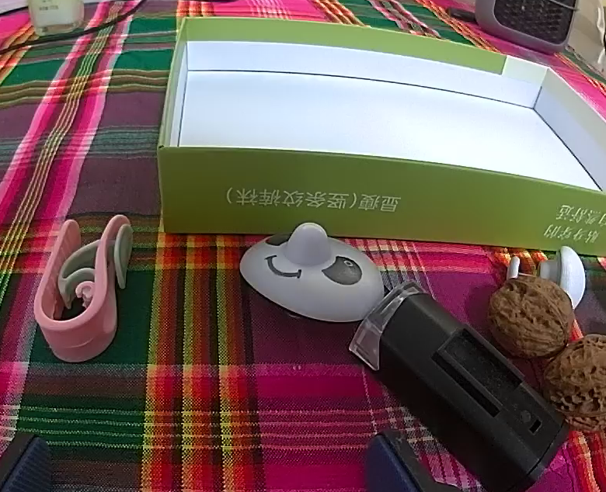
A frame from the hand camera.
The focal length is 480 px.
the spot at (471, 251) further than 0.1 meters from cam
yes

